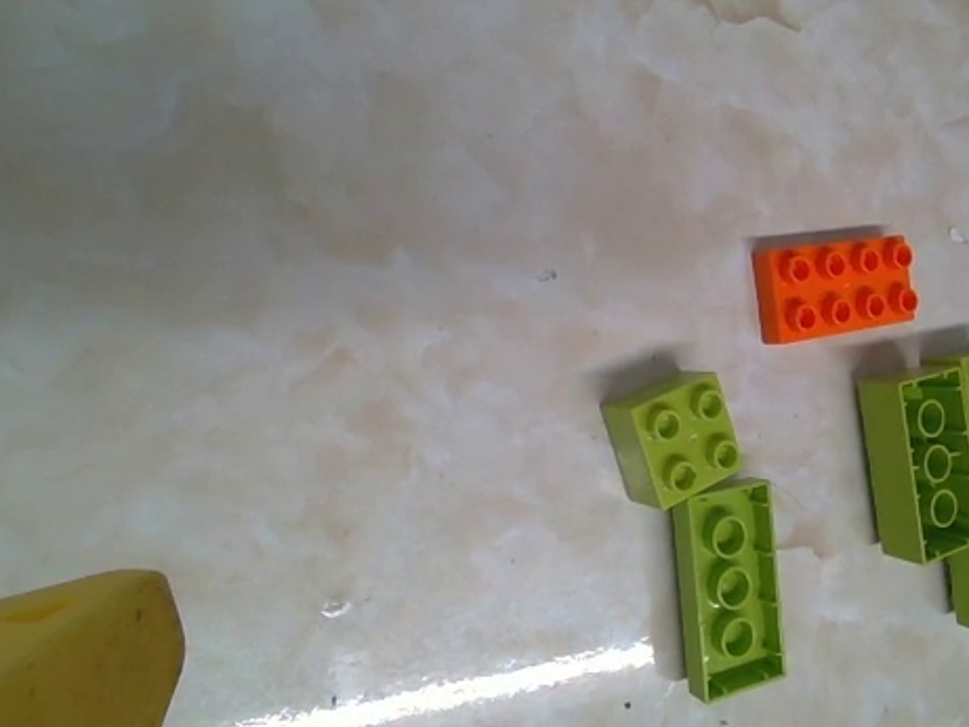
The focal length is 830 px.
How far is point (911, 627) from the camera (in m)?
0.307
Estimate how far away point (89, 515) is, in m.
0.190
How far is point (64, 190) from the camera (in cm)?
19.1
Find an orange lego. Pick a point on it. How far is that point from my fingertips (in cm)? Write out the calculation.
Where the fingertips would meet: pixel (592, 619), depth ≈ 9.4 cm
Orange lego: pixel (835, 288), depth ≈ 28.5 cm
Ahead = object depth − fingertip depth = 28.5 − 9.4 = 19.1 cm
Right of the fingertips ≈ 8.5 cm
Down from the fingertips ≈ -4.4 cm
Total distance = √(ahead² + right² + down²) = √(19.1² + 8.5² + (-4.4)²) = 21.4 cm
